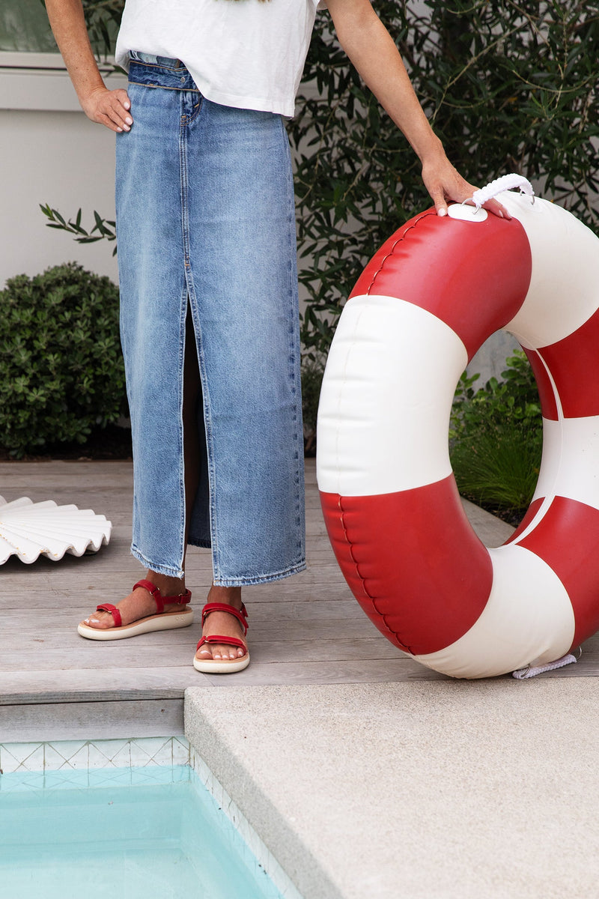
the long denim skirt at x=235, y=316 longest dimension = 0.89m
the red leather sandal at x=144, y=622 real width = 0.09m
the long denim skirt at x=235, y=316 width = 0.29m
